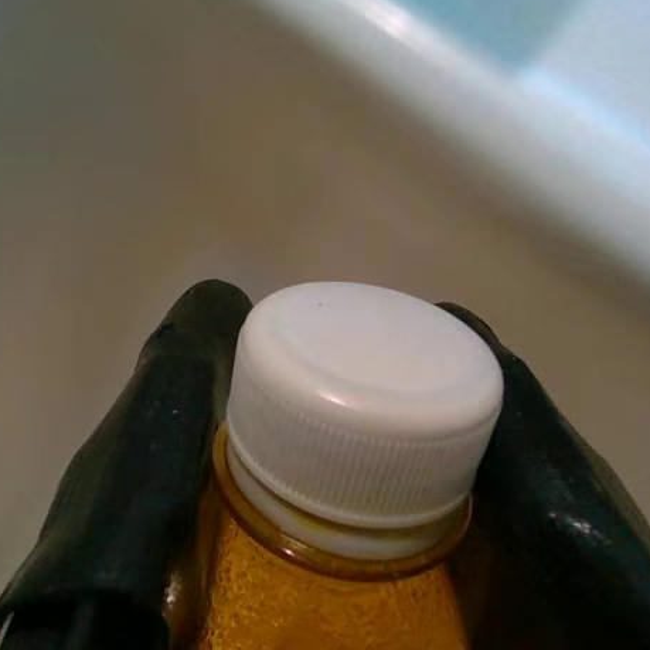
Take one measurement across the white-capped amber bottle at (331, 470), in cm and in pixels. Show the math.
Actual size ~ 2.8 cm
Edges: (215, 461), (472, 482)
Apparent size = sqrt((472 - 215)**2 + (482 - 461)**2) = 258 px
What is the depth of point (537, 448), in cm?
6.1
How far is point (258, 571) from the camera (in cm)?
5.8
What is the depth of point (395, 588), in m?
0.059
